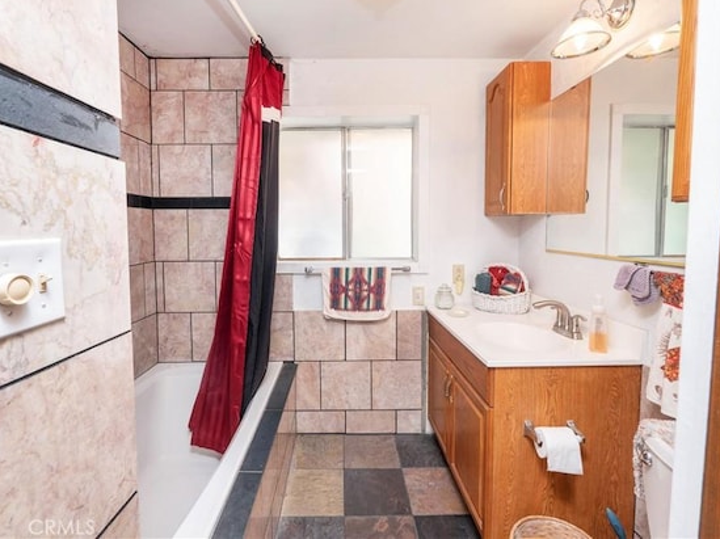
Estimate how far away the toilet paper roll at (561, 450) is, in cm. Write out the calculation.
Opposite edges: (536, 450), (581, 450)
True size ≈ 15.3 cm
Size in pixels = 581 - 536 = 45 px
Focal length ≈ 350 px
Distance = focal length × true size / size in pixels = 350 × 15.3 / 45 = 119.0 cm
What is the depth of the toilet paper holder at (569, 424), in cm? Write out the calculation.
Opposite edges: (524, 433), (583, 434)
True size ≈ 21.3 cm
Size in pixels = √((583 - 524)² + (434 - 433)²) = 59 px
Distance = focal length × true size / size in pixels = 350 × 21.3 / 59 = 126.4 cm
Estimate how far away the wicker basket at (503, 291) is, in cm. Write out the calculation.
Opposite edges: (471, 295), (531, 295)
True size ≈ 32.5 cm
Size in pixels = 531 - 471 = 60 px
Distance = focal length × true size / size in pixels = 350 × 32.5 / 60 = 189.6 cm
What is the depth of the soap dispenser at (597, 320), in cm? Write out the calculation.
Opposite edges: (598, 294), (598, 353)
True size ≈ 23.0 cm
Size in pixels = 353 - 294 = 59 px
Distance = focal length × true size / size in pixels = 350 × 23.0 / 59 = 136.4 cm
